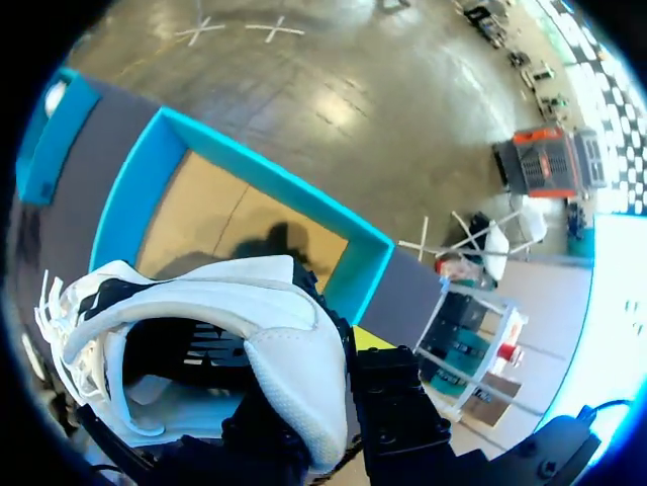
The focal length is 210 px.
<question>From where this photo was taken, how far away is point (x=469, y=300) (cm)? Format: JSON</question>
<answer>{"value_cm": 124}</answer>
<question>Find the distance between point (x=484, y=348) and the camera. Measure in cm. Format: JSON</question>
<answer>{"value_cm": 113}</answer>
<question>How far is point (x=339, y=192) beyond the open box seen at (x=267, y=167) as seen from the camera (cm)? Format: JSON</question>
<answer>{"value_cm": 104}</answer>
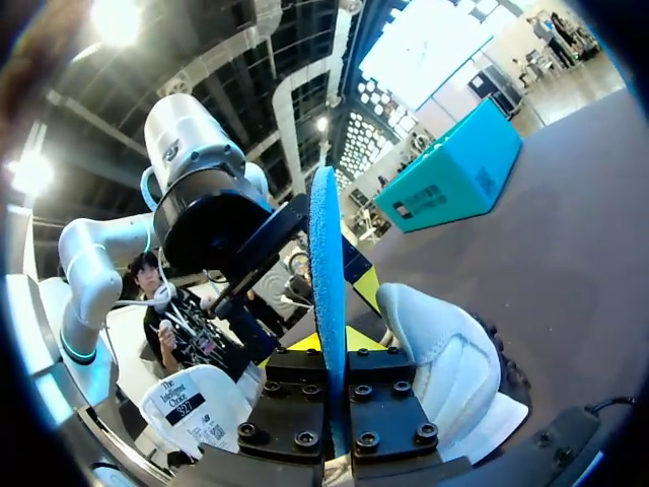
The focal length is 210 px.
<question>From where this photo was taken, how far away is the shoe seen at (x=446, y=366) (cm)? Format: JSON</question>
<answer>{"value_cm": 7}</answer>
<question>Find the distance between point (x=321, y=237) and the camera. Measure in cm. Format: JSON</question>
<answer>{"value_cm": 7}</answer>
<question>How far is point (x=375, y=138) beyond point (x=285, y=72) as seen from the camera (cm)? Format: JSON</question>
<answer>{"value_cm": 219}</answer>
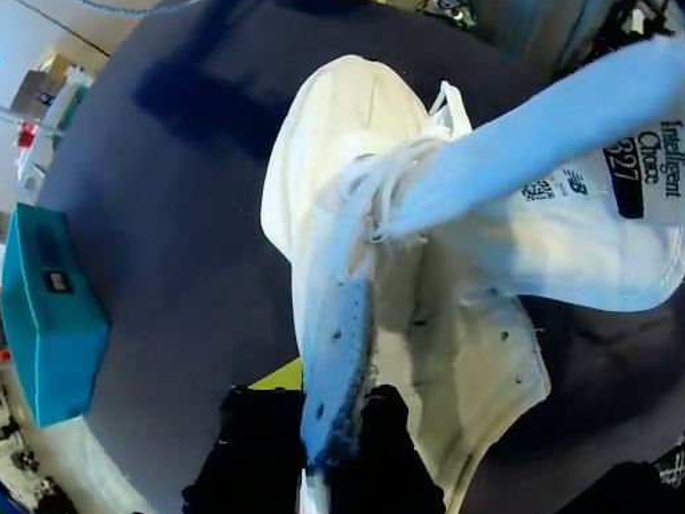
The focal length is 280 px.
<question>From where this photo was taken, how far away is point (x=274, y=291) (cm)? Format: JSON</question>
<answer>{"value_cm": 28}</answer>
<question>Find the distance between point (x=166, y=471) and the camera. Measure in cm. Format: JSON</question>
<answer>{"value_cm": 29}</answer>
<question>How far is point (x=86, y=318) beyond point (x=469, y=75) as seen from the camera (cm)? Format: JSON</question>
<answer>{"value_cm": 4}</answer>
